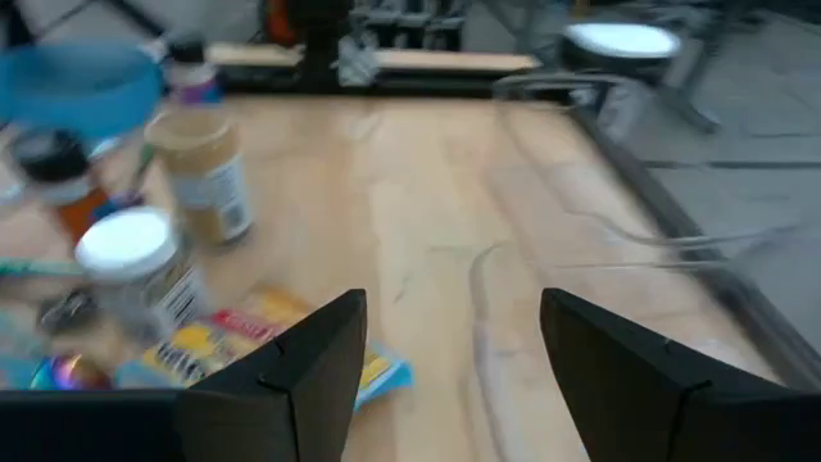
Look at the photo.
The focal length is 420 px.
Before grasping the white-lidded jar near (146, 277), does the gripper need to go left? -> Yes.
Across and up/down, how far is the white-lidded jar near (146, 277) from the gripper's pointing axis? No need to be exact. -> Left 0.16 metres / down 0.05 metres.
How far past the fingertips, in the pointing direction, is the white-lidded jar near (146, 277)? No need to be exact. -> 0.11 metres.
